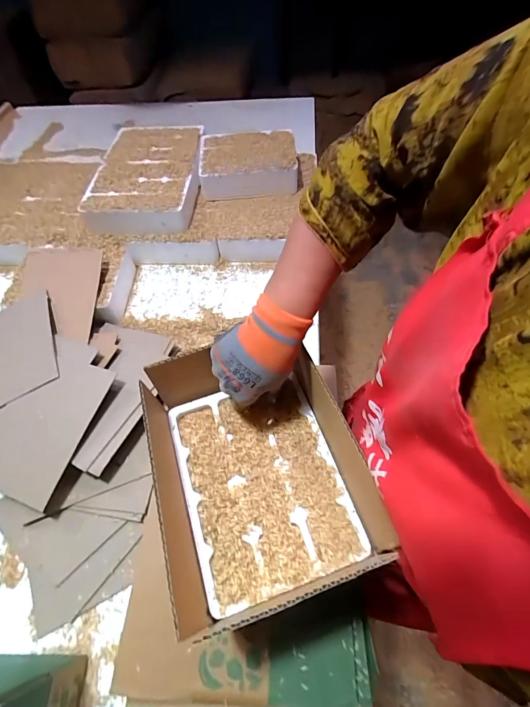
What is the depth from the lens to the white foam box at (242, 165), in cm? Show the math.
Opposite edges: (198, 169), (298, 162)
Physical size across the view ≈ 27.1 cm
Apparent size = sqrt((298 - 198)^2 + (169 - 162)^2) = 100 px
Focal length ≈ 340 px
Distance from the camera = focal length * physical size / apparent size = 340 * 27.1 / 100 = 92.1 cm
